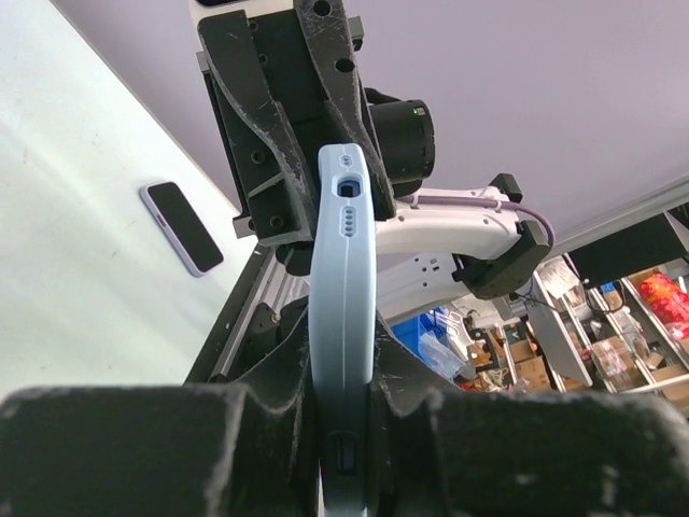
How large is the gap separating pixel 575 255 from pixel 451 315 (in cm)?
61.0

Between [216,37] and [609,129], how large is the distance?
29.59 inches

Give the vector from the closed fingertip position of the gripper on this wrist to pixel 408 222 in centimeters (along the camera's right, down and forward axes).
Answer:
(5.4, -5.2, 21.7)

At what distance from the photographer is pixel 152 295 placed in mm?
534

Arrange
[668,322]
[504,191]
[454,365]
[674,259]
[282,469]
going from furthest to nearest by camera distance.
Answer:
[668,322] > [454,365] > [674,259] > [504,191] > [282,469]

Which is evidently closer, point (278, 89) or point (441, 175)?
point (278, 89)

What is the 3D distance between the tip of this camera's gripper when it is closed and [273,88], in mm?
99

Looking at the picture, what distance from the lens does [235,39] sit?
0.174 meters

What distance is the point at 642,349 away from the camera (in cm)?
368.7

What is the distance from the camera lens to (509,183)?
437mm

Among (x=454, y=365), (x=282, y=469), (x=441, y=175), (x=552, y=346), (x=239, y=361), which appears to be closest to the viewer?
(x=282, y=469)

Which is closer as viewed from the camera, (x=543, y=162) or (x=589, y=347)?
(x=543, y=162)

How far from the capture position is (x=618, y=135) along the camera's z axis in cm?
72.1

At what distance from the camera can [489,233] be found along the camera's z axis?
404 millimetres

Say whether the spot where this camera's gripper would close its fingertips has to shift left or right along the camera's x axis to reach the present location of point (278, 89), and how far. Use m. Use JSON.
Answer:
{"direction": "left", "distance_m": 0.028}

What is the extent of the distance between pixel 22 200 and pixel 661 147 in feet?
3.111

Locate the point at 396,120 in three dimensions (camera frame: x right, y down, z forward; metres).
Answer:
(0.032, -0.093, 0.274)

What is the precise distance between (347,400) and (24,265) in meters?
0.465

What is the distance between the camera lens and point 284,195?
187mm

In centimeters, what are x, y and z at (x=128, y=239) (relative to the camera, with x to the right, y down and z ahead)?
(-28.4, -2.9, 54.1)

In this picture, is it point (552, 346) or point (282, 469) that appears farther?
point (552, 346)

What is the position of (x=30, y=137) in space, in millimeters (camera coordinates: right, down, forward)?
(-370, -145, 485)

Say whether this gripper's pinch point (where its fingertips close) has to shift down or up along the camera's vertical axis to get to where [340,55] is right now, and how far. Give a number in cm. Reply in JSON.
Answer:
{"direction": "up", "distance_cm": 10.2}

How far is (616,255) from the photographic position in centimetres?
93.0

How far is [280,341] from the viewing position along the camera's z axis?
60.0 centimetres

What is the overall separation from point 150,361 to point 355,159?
18.45 inches

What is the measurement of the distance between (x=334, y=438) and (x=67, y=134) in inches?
23.74
